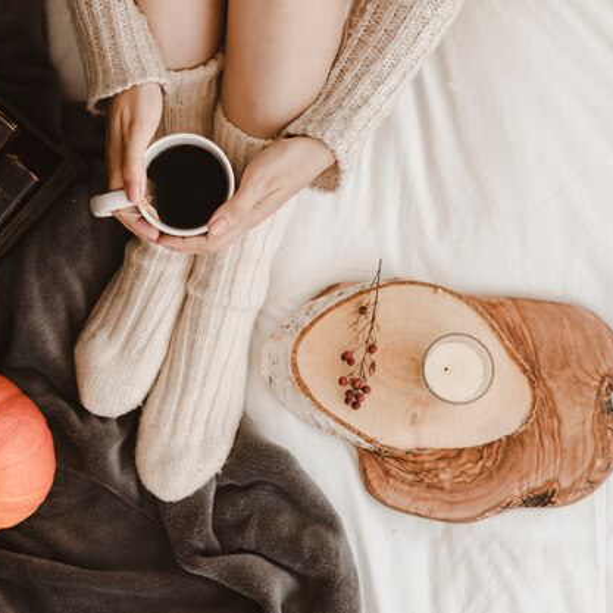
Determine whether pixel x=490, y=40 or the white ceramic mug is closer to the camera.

the white ceramic mug

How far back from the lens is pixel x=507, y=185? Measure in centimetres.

118.5 centimetres

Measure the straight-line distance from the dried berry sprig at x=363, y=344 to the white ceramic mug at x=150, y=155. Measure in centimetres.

28.6 centimetres

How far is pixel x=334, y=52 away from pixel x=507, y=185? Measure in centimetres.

25.4 centimetres

